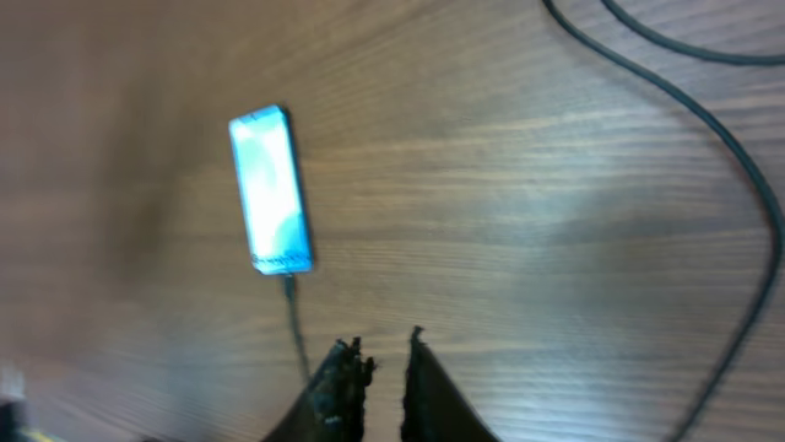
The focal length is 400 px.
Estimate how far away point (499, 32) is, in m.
0.29
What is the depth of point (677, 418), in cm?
26.0
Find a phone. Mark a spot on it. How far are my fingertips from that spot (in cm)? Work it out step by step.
Where the fingertips would meet: at (388, 365), depth ≈ 9.5 cm
Phone: at (265, 163), depth ≈ 39.4 cm
Forward = object depth - fingertip depth = 39.4 - 9.5 = 29.9 cm
Right of the fingertips ≈ -12.2 cm
Down from the fingertips ≈ -8.9 cm
Total distance = √(forward² + right² + down²) = √(29.9² + (-12.2)² + (-8.9)²) = 33.5 cm
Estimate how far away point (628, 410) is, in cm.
27.3
